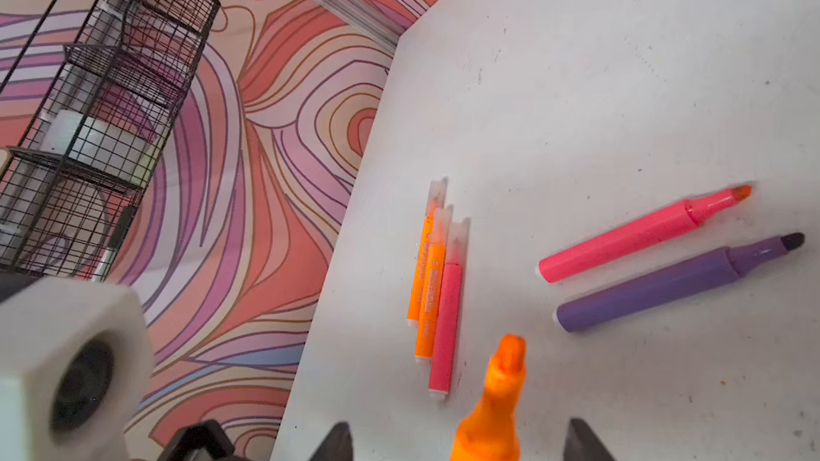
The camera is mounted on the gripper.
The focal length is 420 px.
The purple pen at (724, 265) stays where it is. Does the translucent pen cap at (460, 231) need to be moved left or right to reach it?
right
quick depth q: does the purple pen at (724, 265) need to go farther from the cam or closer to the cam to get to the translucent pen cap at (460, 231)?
farther
